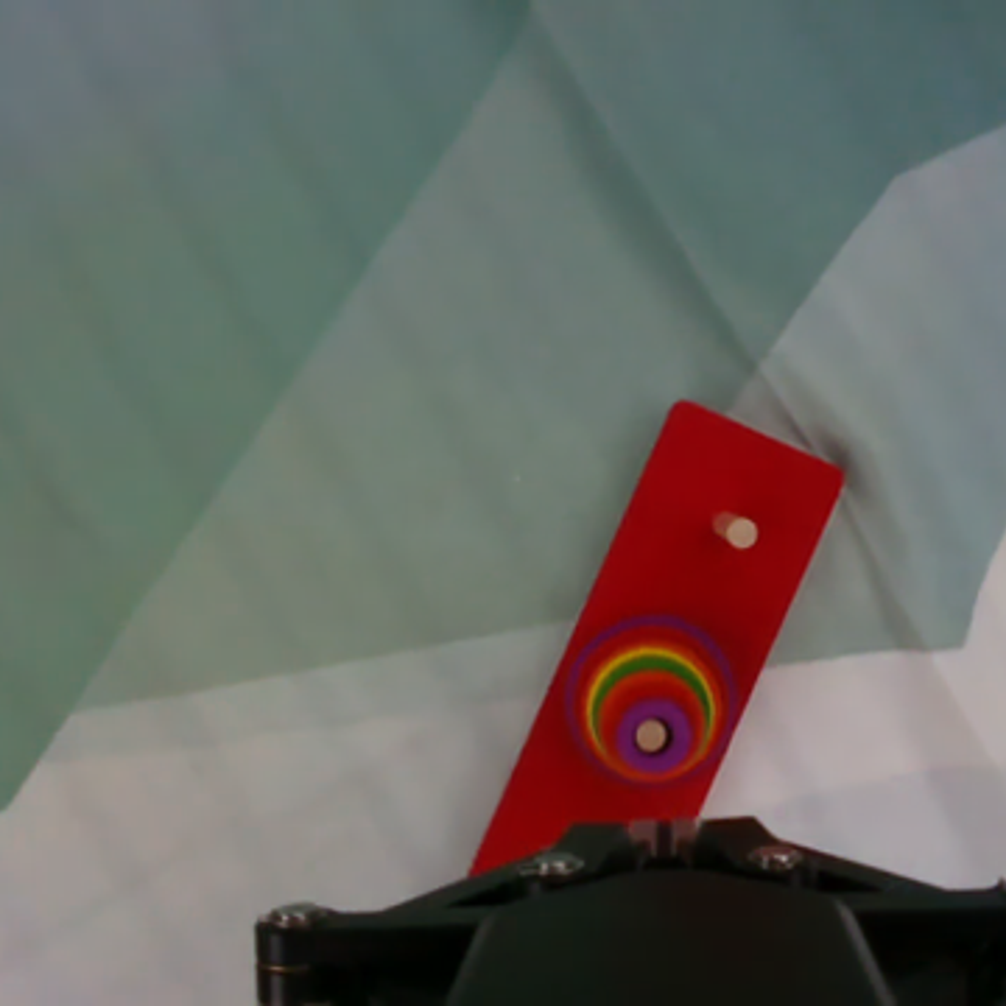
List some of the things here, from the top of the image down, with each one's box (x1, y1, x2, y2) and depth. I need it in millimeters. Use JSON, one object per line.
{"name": "red wooden peg board", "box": [472, 402, 841, 872], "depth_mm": 380}
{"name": "rainbow stacking ring", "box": [567, 615, 732, 785], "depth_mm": 344}

